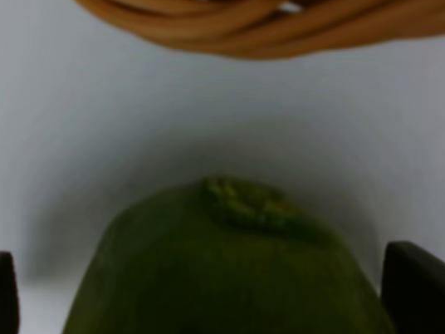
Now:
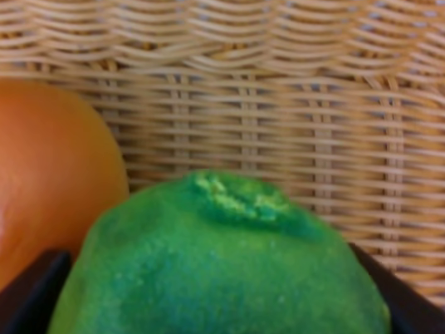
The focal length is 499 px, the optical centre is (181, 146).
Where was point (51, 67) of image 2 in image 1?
out of view
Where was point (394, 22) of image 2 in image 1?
out of view
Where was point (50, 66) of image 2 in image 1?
out of view
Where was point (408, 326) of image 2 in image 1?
on the gripper
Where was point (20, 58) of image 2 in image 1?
out of view
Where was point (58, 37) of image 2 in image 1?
out of view
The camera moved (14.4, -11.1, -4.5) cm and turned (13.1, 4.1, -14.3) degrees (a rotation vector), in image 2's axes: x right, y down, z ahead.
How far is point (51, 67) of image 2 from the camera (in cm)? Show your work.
Match in image 1: out of view, so can't triangulate
Depth ≈ 17.3 cm
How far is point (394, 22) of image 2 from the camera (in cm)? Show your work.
Match in image 1: out of view, so can't triangulate
Depth ≈ 15.8 cm
